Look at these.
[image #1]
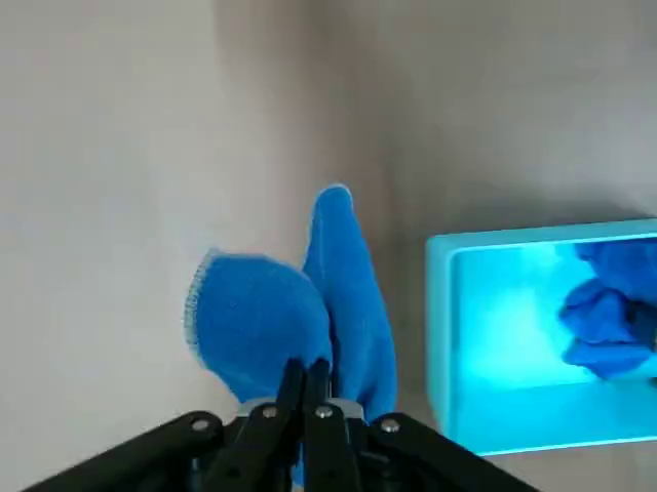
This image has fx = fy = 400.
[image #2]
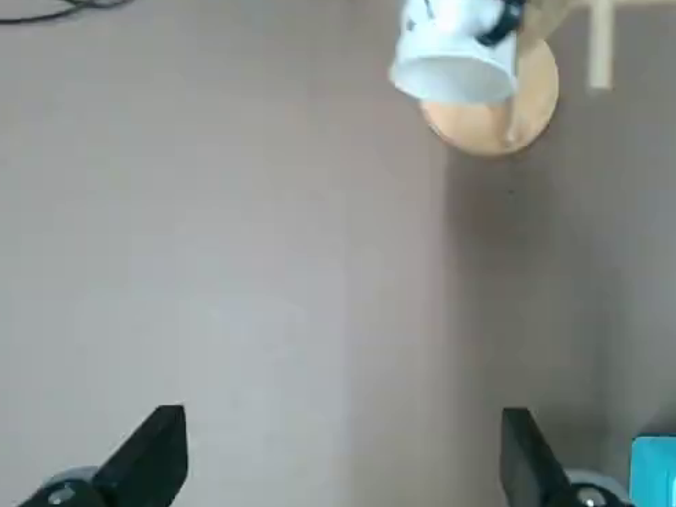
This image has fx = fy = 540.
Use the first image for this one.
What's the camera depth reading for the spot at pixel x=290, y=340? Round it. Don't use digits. Fifteen centimetres
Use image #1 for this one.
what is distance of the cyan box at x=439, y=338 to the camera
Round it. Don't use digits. Forty-four centimetres
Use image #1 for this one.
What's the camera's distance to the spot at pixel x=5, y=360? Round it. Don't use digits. Forty-nine centimetres
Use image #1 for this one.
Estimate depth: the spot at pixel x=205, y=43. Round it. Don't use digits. Forty-one centimetres
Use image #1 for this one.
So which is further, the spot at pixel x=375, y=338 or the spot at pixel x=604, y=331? The spot at pixel x=604, y=331
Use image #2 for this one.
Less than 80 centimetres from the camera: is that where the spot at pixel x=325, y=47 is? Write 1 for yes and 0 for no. 1
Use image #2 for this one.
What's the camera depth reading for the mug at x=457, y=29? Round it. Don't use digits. Thirty-six centimetres
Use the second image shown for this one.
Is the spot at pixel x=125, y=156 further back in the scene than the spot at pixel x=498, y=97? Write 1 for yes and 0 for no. 1
